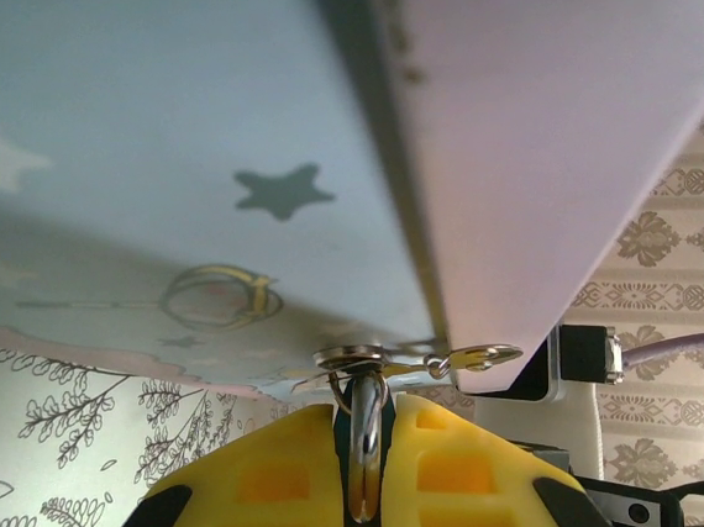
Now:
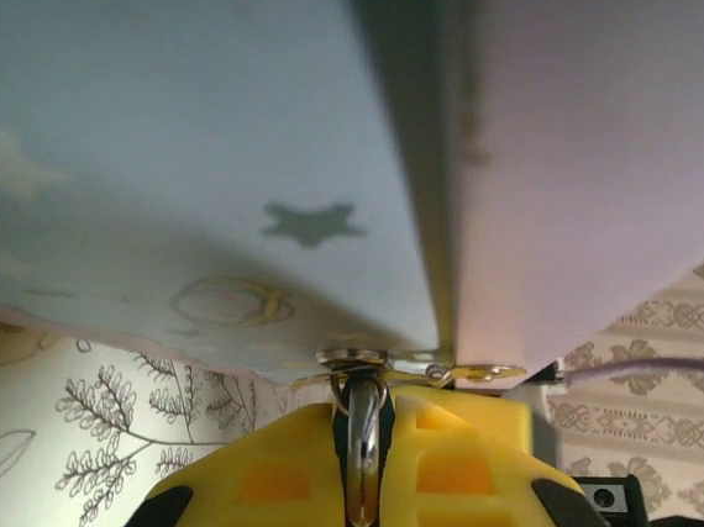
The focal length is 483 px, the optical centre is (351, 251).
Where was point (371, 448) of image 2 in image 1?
moved
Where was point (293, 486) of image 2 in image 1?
on the gripper
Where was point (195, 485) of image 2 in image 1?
on the gripper
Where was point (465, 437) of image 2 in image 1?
on the gripper
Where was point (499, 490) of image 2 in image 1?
on the gripper
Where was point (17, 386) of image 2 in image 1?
out of view
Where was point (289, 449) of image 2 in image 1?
on the gripper
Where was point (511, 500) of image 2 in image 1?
on the gripper
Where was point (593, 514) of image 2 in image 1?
on the gripper
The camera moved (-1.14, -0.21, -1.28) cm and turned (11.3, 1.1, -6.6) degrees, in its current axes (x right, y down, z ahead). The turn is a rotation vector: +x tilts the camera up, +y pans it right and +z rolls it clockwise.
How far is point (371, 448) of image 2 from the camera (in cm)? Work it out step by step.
Match in image 1: it moved, so can't triangulate
Depth ≈ 7.4 cm
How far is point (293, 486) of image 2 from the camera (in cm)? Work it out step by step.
Match in image 1: it moves with the camera, so can't triangulate
Depth ≈ 6.7 cm
